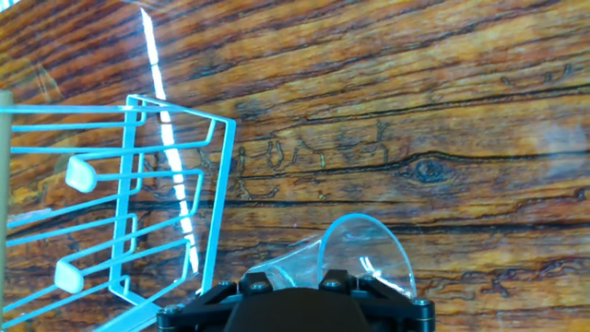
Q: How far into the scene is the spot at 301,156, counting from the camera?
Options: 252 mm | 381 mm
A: 381 mm
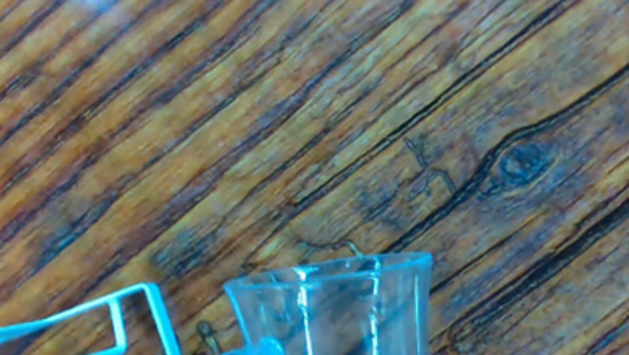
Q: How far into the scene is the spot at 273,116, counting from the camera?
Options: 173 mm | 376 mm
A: 376 mm
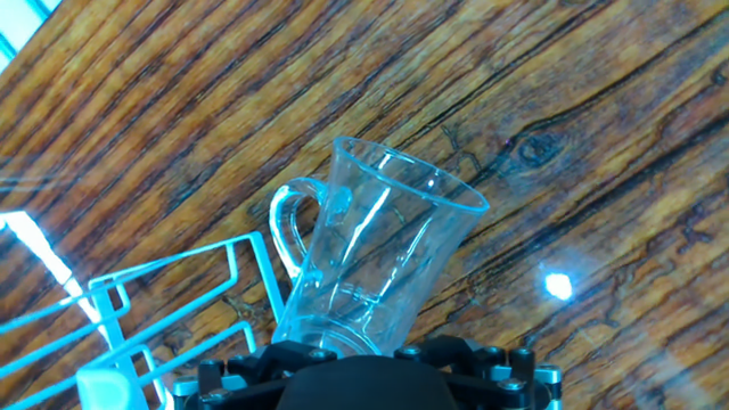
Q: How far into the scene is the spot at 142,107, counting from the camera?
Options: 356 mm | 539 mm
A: 356 mm
